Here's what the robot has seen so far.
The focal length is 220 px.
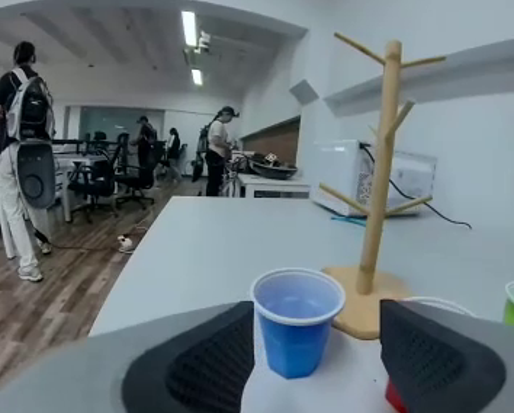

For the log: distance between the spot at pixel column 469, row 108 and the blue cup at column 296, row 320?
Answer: approximately 1.12 metres
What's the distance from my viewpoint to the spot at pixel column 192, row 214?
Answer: approximately 0.64 metres
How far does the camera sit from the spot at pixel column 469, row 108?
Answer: approximately 0.61 metres
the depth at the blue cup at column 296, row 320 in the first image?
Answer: approximately 0.14 metres
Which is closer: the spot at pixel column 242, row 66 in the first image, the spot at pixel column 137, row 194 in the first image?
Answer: the spot at pixel column 137, row 194 in the first image
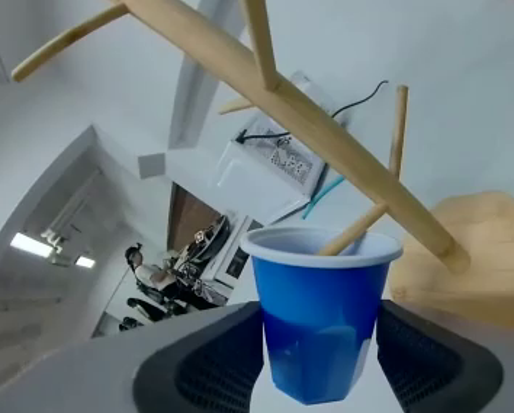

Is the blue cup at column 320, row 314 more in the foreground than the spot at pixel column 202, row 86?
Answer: yep
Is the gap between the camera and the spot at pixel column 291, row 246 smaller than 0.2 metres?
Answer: yep
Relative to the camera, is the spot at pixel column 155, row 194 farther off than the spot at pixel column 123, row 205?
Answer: nope
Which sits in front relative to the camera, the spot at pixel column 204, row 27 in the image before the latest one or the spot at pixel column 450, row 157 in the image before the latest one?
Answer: the spot at pixel column 450, row 157 in the image before the latest one
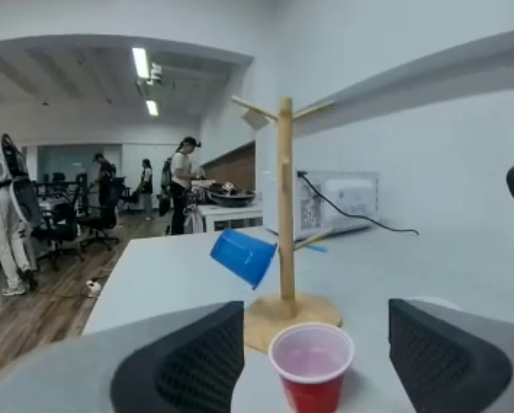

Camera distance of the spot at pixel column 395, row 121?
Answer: approximately 0.89 metres
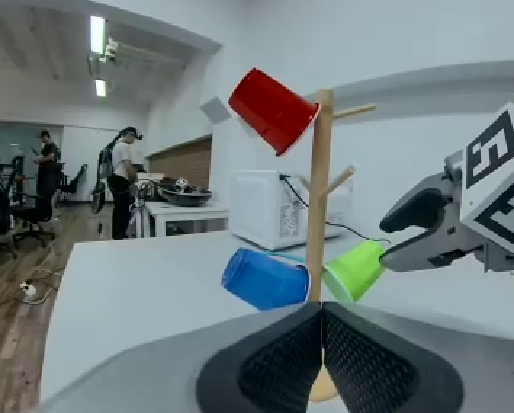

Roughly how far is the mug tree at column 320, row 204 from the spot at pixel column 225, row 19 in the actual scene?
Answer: approximately 2.24 metres
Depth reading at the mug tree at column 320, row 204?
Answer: approximately 0.23 metres
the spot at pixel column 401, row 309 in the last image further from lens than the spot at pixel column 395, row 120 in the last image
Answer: nope
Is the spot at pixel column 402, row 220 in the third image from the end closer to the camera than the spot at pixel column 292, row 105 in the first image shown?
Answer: yep
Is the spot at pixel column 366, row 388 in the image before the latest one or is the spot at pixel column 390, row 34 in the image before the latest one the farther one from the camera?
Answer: the spot at pixel column 390, row 34 in the image before the latest one
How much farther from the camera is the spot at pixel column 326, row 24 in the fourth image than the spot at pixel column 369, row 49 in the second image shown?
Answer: 0.39 metres
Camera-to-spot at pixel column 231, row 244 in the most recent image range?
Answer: approximately 0.77 metres
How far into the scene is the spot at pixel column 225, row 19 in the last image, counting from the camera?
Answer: approximately 1.66 metres
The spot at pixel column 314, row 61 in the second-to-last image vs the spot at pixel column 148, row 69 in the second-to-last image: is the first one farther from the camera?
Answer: nope
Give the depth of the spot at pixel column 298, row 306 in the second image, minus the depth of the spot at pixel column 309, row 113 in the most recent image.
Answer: -0.12 metres
